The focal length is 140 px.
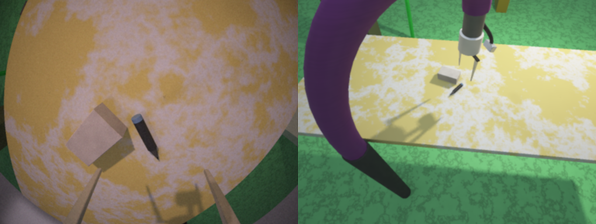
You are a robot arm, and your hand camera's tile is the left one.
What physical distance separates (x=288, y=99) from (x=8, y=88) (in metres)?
0.637

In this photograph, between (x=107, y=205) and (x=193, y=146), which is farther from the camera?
(x=107, y=205)

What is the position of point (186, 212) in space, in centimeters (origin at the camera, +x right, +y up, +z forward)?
(10.5, -28.4, 29.8)

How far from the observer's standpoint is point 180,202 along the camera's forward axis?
0.278m

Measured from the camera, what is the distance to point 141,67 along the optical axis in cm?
18.2

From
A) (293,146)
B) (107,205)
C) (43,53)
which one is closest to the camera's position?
(43,53)

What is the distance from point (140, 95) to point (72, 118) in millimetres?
128

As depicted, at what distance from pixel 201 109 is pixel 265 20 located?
21.1cm

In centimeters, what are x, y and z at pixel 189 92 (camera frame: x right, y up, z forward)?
(5.9, 2.9, 18.9)

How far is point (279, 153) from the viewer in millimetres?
1257

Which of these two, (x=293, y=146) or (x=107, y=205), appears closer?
(x=107, y=205)

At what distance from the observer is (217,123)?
20.3 cm

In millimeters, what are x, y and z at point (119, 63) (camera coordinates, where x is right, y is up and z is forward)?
(-42, 69, 181)

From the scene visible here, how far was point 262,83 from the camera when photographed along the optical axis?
174mm

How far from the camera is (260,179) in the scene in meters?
1.424

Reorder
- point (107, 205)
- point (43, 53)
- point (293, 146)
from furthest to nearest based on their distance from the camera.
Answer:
point (293, 146) → point (107, 205) → point (43, 53)

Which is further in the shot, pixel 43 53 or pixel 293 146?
pixel 293 146

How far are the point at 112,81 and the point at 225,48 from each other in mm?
174

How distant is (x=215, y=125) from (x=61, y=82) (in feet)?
0.884

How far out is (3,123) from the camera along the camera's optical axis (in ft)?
2.988

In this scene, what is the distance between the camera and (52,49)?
0.175 metres

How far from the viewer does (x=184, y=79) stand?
184mm

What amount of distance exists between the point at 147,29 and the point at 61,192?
479mm
